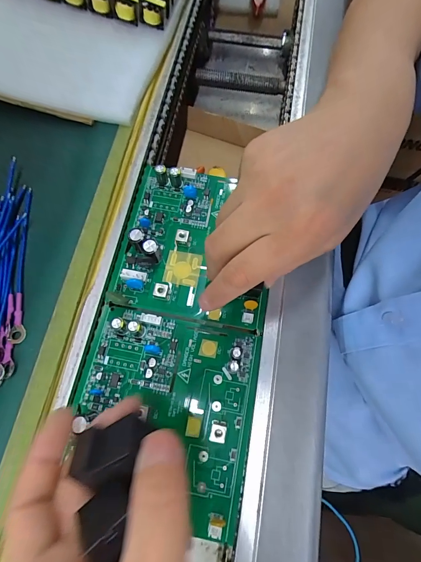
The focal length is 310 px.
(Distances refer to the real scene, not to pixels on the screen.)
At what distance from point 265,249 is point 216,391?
4.48 inches

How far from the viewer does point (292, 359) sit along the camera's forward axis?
21.4 cm

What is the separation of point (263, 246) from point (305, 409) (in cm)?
11.9

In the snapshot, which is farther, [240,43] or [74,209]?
[240,43]

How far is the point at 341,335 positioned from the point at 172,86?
28.9cm

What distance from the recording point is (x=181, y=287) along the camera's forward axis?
0.791 feet

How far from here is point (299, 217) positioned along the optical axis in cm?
14.8

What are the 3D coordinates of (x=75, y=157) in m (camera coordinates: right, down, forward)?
(-0.122, -0.112, 0.277)

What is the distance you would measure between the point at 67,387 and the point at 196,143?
0.351 m

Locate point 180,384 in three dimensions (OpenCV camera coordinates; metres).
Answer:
(-0.021, 0.074, 0.218)

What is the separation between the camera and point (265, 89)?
40.8cm

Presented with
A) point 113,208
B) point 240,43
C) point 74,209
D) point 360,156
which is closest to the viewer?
point 360,156

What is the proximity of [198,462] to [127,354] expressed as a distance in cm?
8.8

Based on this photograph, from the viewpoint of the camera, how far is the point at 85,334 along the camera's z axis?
0.222 m

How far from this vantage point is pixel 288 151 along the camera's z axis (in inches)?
6.22

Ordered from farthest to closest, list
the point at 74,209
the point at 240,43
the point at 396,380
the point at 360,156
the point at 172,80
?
the point at 240,43 → the point at 172,80 → the point at 74,209 → the point at 396,380 → the point at 360,156

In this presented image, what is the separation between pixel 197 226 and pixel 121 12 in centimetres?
22.5

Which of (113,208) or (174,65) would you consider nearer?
(113,208)

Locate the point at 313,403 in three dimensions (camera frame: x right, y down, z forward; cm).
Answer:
(6.9, 8.2, 20.6)

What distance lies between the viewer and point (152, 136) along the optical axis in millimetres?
292

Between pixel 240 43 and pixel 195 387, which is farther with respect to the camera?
pixel 240 43

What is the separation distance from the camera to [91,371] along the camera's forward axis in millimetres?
220

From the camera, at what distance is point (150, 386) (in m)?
0.217
